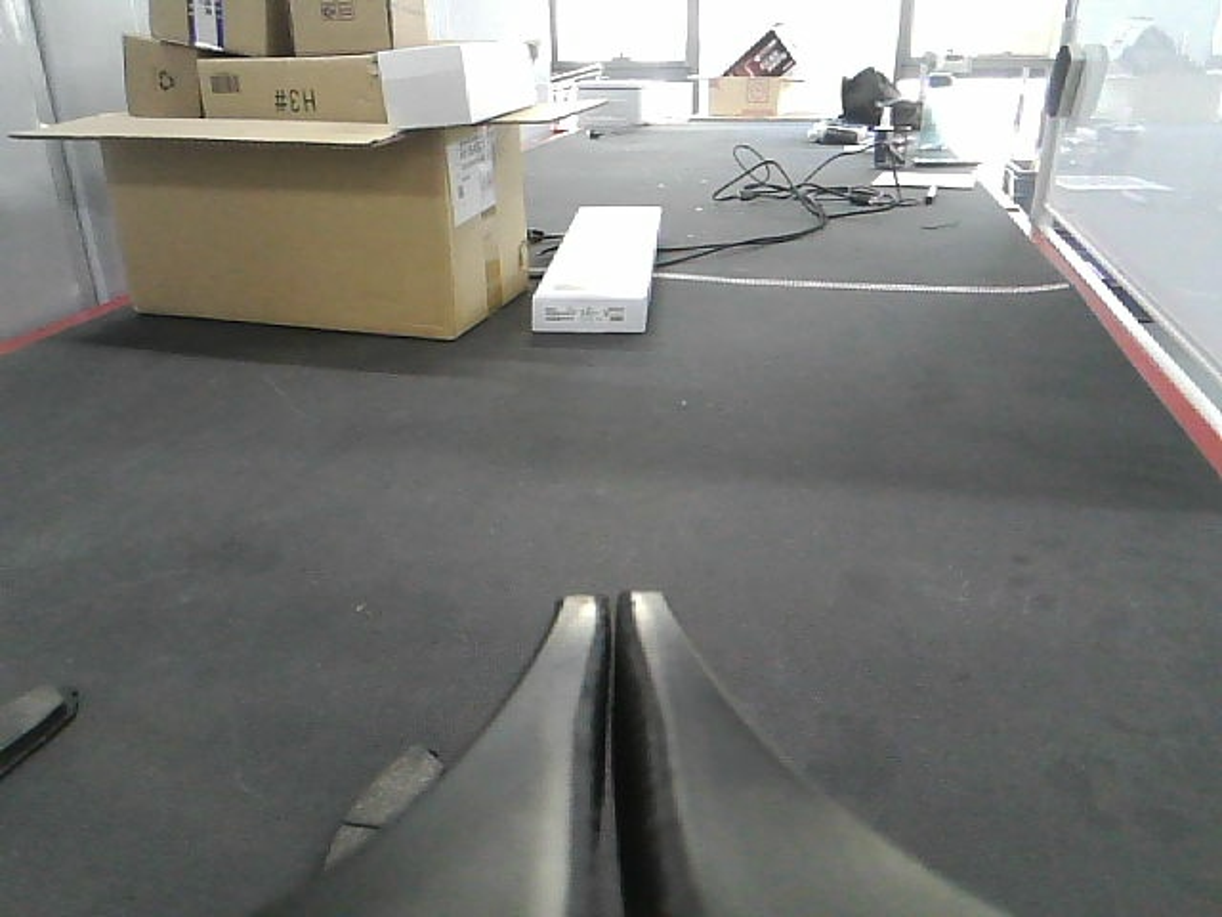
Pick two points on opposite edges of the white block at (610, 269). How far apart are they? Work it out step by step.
Actual size: about 13.5 cm
Edge pixels: (548, 269), (652, 269)
Size in pixels = 652 - 548 = 104 px
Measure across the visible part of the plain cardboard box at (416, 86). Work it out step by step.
Actual size: about 38.6 cm
Edge pixels: (204, 102), (531, 78)
Size in pixels = sqrt((531 - 204)^2 + (102 - 78)^2) = 328 px
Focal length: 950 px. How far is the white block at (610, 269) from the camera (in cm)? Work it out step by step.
Distance from the camera = focal length * actual size / size in pixels = 950 * 13.5 / 104 = 123.3 cm
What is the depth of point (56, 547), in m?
0.70
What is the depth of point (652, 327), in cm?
116.7
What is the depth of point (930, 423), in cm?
88.5
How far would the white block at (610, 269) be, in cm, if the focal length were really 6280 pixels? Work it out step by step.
Distance from the camera = focal length * actual size / size in pixels = 6280 * 13.5 / 104 = 815.2 cm
